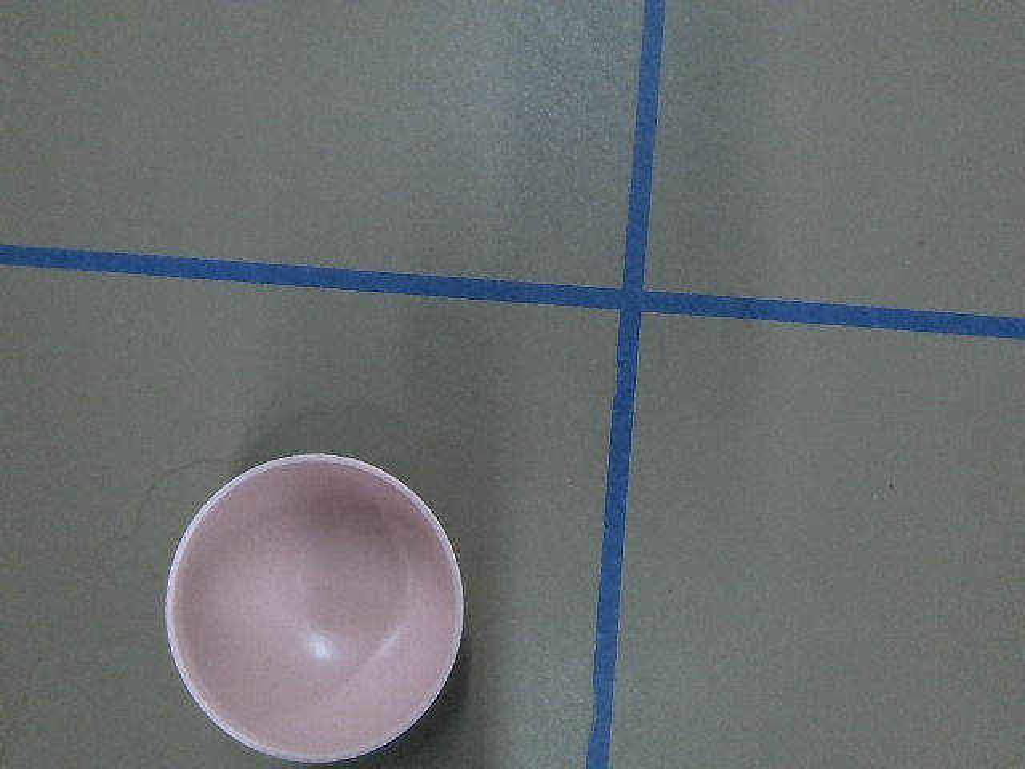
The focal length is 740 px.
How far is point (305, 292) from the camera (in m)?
0.363
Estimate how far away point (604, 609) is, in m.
0.347
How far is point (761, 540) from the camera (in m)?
0.345
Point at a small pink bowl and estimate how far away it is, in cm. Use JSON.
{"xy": [314, 588], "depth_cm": 35.0}
